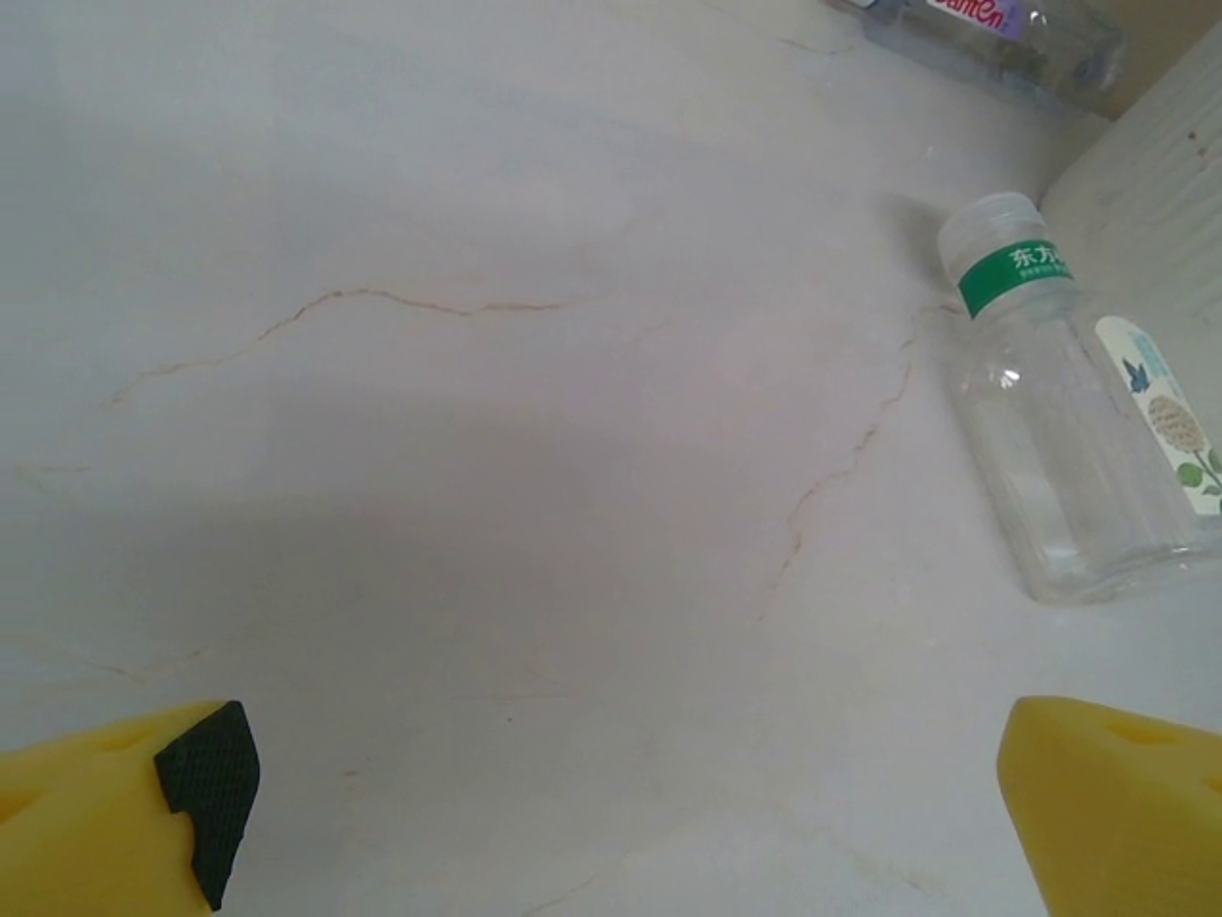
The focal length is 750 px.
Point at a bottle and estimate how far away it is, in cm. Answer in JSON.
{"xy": [1100, 467], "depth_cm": 26.0}
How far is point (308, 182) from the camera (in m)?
0.229
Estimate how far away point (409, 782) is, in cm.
16.4
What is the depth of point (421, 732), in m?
0.170
